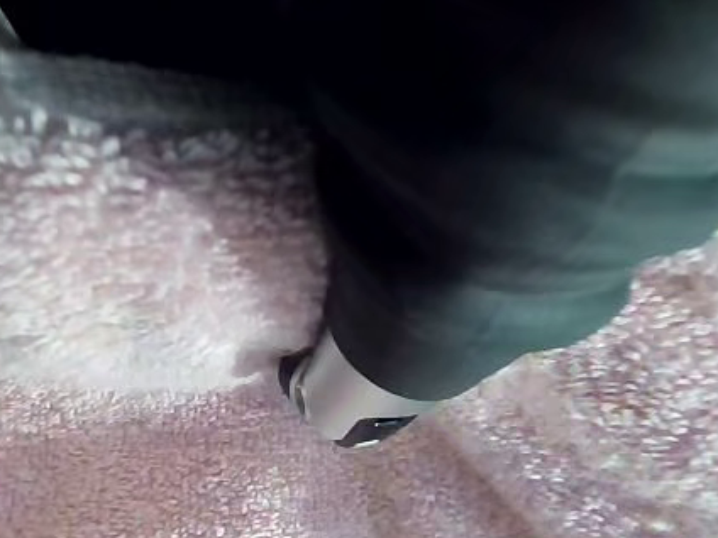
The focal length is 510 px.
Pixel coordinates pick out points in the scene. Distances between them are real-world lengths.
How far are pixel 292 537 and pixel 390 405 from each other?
0.049 meters

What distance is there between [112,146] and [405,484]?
0.093 m

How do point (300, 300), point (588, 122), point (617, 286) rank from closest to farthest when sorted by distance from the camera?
1. point (588, 122)
2. point (617, 286)
3. point (300, 300)

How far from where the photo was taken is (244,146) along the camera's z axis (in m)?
0.091

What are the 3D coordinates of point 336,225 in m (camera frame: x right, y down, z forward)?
(-0.004, -0.006, 0.077)

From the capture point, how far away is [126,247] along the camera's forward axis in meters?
0.095

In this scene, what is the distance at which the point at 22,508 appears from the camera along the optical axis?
110 mm

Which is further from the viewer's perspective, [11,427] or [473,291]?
[11,427]

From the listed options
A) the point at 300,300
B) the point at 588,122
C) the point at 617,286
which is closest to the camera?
the point at 588,122

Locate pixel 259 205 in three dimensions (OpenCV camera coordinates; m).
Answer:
(-0.018, -0.011, 0.092)

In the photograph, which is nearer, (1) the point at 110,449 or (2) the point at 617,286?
(2) the point at 617,286

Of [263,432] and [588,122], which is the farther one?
[263,432]

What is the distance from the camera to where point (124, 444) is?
0.111 metres

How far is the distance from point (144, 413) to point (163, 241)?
44 mm

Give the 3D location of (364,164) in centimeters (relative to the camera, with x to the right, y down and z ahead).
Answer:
(0.1, -1.3, 6.9)

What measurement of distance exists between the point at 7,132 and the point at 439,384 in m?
0.085

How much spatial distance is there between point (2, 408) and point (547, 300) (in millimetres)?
125

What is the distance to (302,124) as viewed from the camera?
0.094m

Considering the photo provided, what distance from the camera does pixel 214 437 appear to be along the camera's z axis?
4.47 inches

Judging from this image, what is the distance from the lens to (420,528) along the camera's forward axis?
4.46 inches

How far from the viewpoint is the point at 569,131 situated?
0.180 ft

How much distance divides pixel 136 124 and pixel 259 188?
2.4 centimetres

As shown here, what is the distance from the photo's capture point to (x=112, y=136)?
0.090 metres
